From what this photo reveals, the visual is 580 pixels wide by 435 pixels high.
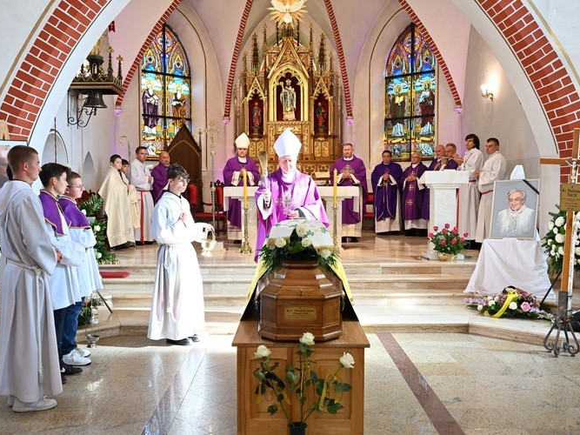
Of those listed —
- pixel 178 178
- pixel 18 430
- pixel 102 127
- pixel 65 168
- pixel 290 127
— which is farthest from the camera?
pixel 290 127

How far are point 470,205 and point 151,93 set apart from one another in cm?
889

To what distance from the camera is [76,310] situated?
5.01 metres

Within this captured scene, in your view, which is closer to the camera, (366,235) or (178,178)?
(178,178)

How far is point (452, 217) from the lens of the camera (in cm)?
921

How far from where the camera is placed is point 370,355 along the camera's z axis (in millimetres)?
5614

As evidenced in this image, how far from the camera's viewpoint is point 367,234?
13.8 metres

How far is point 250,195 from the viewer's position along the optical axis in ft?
32.9

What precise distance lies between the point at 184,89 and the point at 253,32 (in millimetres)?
2623

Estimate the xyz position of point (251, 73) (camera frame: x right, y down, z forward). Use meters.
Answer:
(-1.03, -3.87, 16.40)

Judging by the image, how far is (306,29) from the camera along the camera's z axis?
57.8ft

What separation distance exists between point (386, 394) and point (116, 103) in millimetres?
11477

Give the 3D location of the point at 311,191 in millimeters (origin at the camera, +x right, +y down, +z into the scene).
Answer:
(238, -281, 6685)

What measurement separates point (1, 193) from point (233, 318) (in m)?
3.29

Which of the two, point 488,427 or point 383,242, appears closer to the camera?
point 488,427

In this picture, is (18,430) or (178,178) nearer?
(18,430)

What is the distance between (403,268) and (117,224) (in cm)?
508

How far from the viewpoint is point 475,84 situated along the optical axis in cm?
1287

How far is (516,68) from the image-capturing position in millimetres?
7851

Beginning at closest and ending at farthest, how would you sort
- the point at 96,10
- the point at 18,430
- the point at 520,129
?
the point at 18,430 < the point at 96,10 < the point at 520,129

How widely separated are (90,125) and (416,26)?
7.56m

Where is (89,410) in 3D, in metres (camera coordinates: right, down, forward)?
(-1.39, 1.33, 4.21)

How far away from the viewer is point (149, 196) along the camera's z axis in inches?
464
